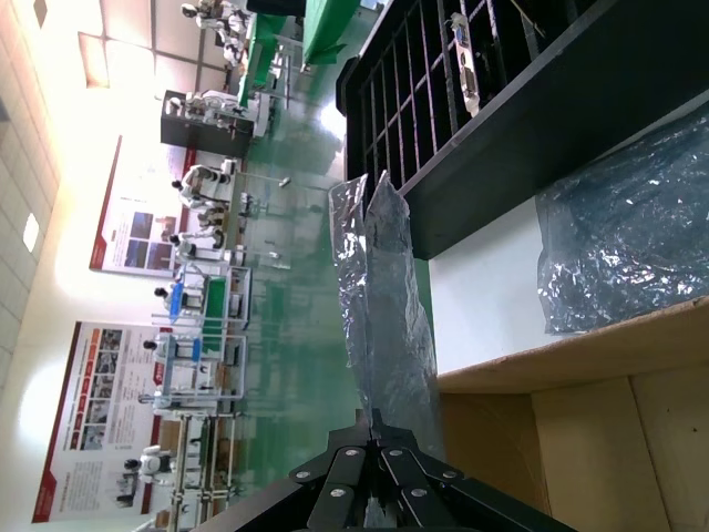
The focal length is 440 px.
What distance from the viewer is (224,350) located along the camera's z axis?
611.2 cm

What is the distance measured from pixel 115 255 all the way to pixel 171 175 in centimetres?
159.1

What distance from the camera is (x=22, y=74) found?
5454mm

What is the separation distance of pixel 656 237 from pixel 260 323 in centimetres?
542.1

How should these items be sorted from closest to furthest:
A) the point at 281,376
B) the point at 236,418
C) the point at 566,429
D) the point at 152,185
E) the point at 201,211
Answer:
1. the point at 566,429
2. the point at 281,376
3. the point at 201,211
4. the point at 236,418
5. the point at 152,185

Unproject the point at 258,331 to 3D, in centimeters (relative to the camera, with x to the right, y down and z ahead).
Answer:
(-118.3, 86.6, 554.4)

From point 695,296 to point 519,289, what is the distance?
188 mm

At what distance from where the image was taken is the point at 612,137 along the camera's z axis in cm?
40.8

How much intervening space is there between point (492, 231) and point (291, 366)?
3734mm

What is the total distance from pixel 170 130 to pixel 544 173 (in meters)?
7.504

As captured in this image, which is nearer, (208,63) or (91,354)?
(91,354)

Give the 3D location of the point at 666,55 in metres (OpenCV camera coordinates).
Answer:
(0.238, -0.157, 0.326)

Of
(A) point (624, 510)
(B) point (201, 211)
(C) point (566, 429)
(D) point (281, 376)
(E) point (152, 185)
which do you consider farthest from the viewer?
(E) point (152, 185)

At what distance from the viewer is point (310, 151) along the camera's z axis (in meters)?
4.437

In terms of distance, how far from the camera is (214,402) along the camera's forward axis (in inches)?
235.17

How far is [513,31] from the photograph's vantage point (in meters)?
0.426

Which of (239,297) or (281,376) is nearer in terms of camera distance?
(281,376)

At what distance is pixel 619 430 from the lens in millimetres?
380

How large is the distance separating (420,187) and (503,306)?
0.595ft

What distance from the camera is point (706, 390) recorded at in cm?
32.5

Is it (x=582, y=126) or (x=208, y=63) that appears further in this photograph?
(x=208, y=63)

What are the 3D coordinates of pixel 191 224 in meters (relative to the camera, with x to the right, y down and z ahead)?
(-2.661, -0.654, 7.197)

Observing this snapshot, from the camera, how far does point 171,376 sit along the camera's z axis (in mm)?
6004
